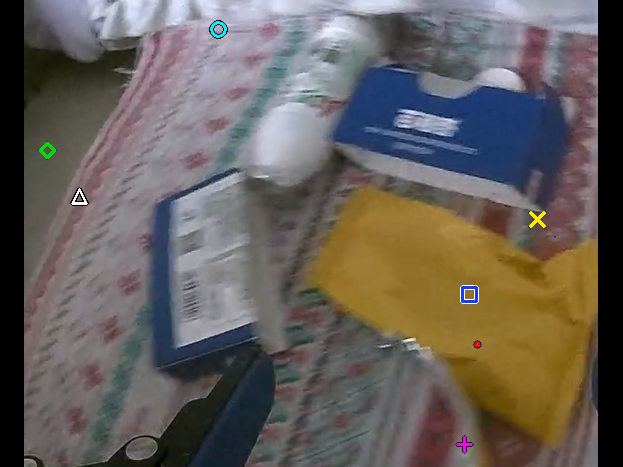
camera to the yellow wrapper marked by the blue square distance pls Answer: About 16.4 centimeters.
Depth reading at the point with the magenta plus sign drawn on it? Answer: About 14.5 centimeters.
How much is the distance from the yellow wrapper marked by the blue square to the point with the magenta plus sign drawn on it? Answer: About 5.6 centimeters.
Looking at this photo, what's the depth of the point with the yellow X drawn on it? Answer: About 17.5 centimeters.
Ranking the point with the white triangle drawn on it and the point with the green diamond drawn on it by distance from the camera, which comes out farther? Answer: The point with the green diamond drawn on it.
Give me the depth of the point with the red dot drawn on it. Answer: About 15.4 centimeters.
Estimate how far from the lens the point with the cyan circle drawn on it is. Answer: About 33.9 centimeters.
